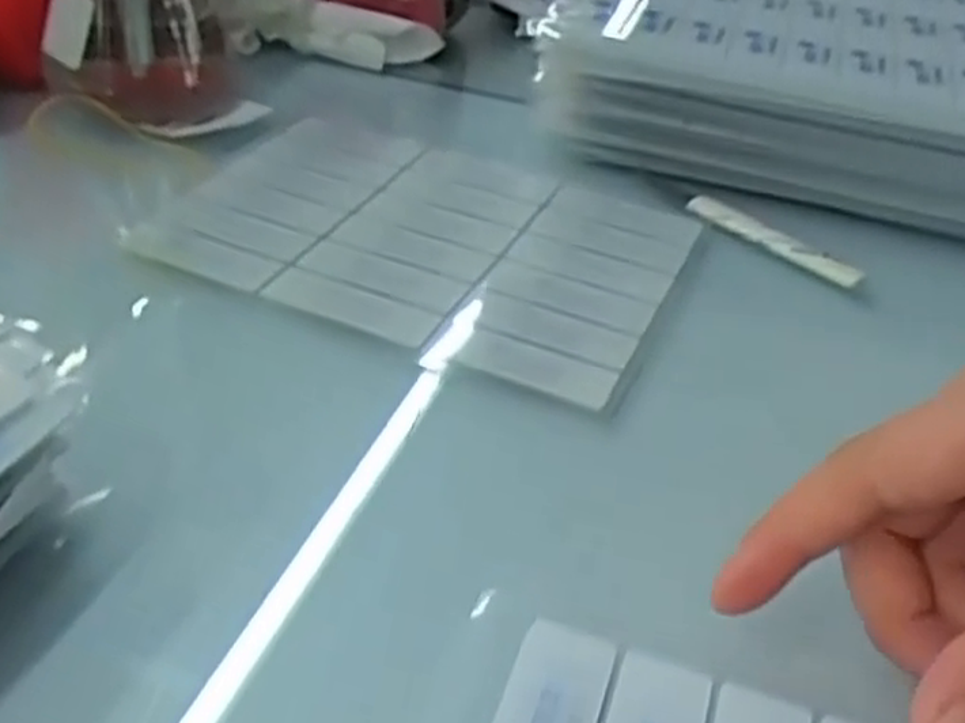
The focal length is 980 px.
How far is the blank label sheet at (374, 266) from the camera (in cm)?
37.3
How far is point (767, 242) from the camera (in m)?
0.379
